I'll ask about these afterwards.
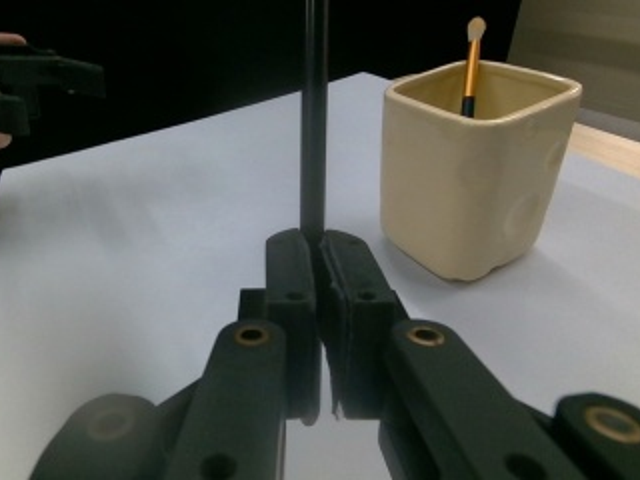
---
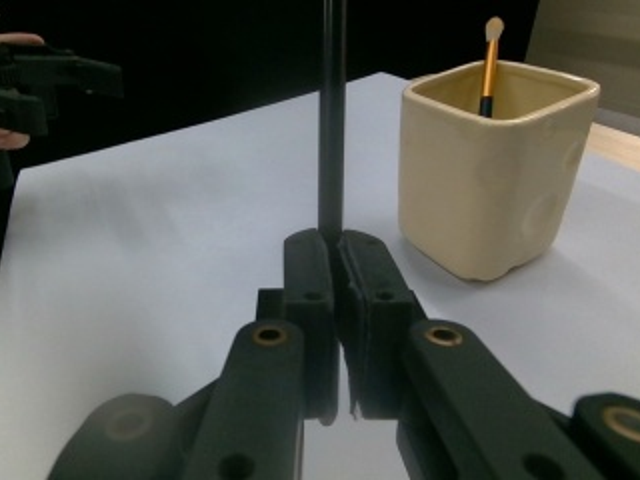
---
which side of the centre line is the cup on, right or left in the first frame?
right
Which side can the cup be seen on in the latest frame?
right
